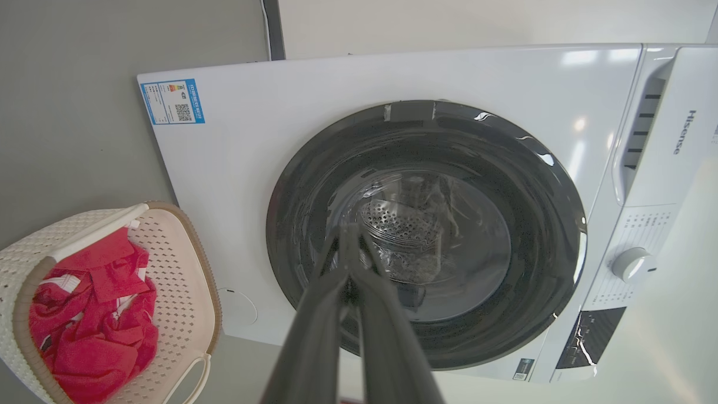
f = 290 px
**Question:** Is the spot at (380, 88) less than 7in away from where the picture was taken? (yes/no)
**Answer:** No.

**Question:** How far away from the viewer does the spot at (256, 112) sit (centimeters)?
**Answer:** Around 47.1cm.

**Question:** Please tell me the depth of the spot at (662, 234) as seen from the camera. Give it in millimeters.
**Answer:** Around 481mm.

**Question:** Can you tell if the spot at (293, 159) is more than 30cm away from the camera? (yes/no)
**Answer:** Yes.

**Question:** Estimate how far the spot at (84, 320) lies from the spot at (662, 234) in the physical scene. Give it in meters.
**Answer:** Around 0.921m.

